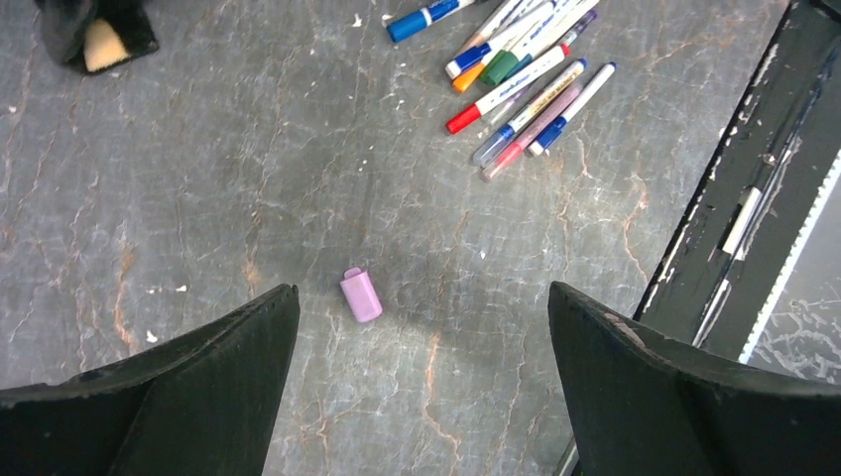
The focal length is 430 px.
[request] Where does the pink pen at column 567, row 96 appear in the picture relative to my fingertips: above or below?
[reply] Above.
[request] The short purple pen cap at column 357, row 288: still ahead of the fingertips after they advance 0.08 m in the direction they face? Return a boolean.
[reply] True
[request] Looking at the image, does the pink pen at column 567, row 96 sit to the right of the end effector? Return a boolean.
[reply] True
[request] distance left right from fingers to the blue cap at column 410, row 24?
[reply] Left by 0.010 m.
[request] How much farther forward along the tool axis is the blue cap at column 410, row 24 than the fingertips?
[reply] Roughly 0.283 m.
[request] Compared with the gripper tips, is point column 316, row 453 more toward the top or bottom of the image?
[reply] Bottom.
